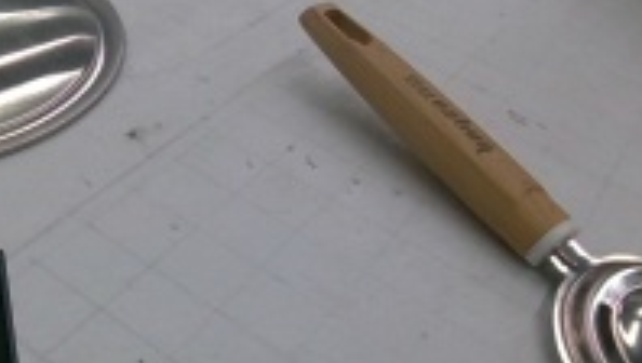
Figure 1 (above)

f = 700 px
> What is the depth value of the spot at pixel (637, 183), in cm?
approximately 26.8 centimetres
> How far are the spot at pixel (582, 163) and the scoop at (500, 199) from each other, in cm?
approximately 6.9 centimetres
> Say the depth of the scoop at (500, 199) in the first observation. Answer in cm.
approximately 21.9 centimetres
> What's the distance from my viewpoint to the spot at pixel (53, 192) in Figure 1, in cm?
approximately 20.3 centimetres
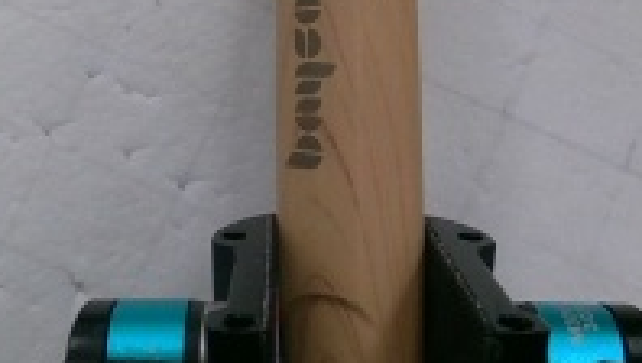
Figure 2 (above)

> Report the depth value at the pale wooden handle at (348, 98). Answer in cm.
approximately 8.9 centimetres
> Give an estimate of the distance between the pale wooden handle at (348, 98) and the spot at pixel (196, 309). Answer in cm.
approximately 3.2 centimetres
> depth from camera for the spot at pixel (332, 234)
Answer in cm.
approximately 8.5 centimetres
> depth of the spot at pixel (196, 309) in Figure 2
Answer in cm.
approximately 7.5 centimetres
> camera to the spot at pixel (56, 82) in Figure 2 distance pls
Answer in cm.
approximately 12.4 centimetres
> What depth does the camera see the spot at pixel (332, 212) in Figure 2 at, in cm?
approximately 8.5 centimetres
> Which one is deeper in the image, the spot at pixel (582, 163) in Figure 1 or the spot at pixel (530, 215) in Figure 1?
the spot at pixel (582, 163) in Figure 1
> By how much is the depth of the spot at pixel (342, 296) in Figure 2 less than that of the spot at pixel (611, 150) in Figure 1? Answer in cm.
19.8 centimetres
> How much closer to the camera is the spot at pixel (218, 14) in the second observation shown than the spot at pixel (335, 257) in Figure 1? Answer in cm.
7.7 centimetres
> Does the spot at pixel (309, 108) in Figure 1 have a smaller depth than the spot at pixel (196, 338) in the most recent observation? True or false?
false
